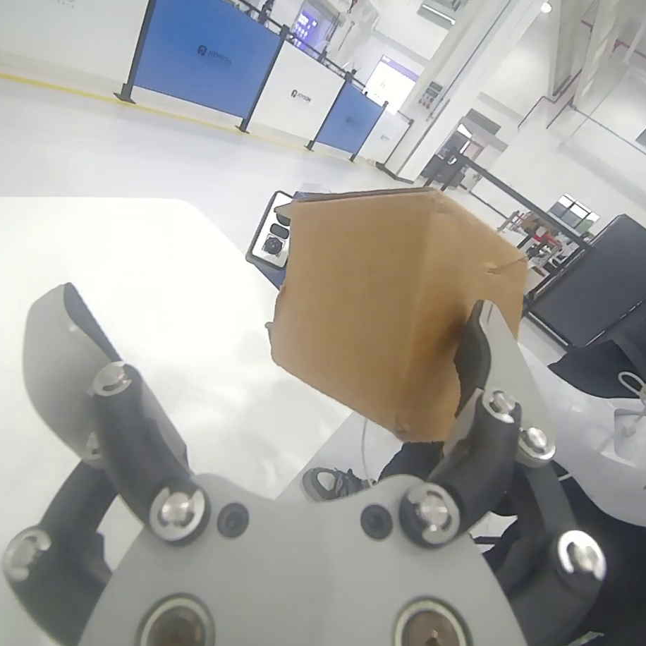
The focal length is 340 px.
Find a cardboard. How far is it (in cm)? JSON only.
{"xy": [387, 273], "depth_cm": 12.7}
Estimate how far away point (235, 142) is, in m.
3.614
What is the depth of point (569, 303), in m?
3.772
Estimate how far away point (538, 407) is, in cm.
8.6
